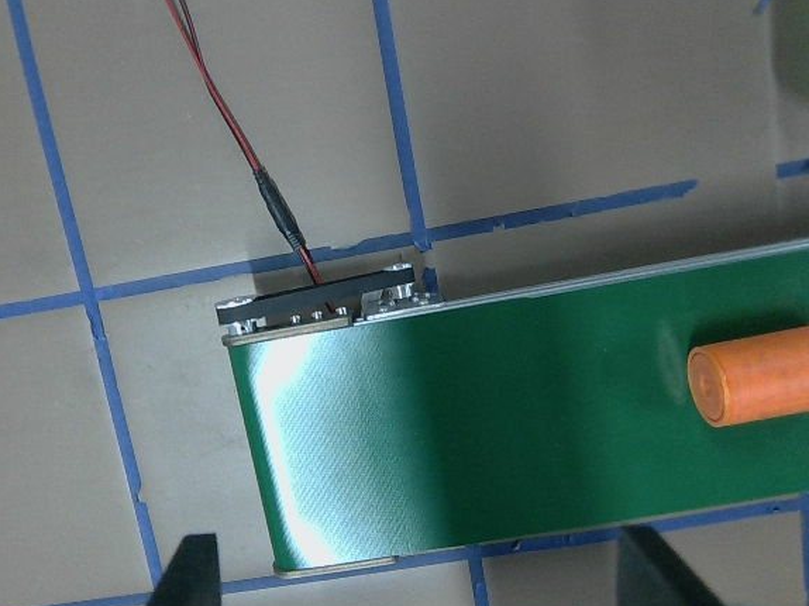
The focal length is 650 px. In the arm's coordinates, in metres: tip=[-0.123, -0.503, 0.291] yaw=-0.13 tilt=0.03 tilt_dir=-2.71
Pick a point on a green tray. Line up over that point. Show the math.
Green tray: at (522, 413)
Going straight down, the gripper lands at: (396, 355)
Gap right in the picture: about 0.075 m
Gap up in the picture: about -0.037 m
Picture right, in the arm's axes = (cos(yaw), sin(yaw)) = (cos(-0.13), sin(-0.13)) = (0.992, -0.130)
Picture up, in the arm's axes = (-sin(yaw), cos(yaw)) = (0.130, 0.992)
Move = gap right * picture right + gap up * picture up = 0.075 * (0.992, -0.130) + (-0.037) * (0.130, 0.992) = (0.070, -0.046) m
New position = tip + move = (-0.123, -0.503) + (0.070, -0.046) = (-0.053, -0.549) m
Length of the move = sqrt(0.070^2 + (-0.046)^2) = 0.084 m
Lined up to begin with (within 0.02 m)? 0.084 >= 0.02, so no
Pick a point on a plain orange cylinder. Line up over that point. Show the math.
Plain orange cylinder: at (750, 378)
Going straight down, the gripper lands at: (396, 355)
Gap right in the picture: about 0.195 m
Gap up in the picture: about -0.010 m
Picture right, in the arm's axes = (cos(yaw), sin(yaw)) = (cos(-0.13), sin(-0.13)) = (0.992, -0.130)
Picture up, in the arm's axes = (-sin(yaw), cos(yaw)) = (0.130, 0.992)
Move = gap right * picture right + gap up * picture up = 0.195 * (0.992, -0.130) + (-0.010) * (0.130, 0.992) = (0.192, -0.035) m
New position = tip + move = (-0.123, -0.503) + (0.192, -0.035) = (0.069, -0.538) m
Length of the move = sqrt(0.192^2 + (-0.035)^2) = 0.195 m
Lined up to begin with (within 0.02 m)? 0.195 >= 0.02, so no
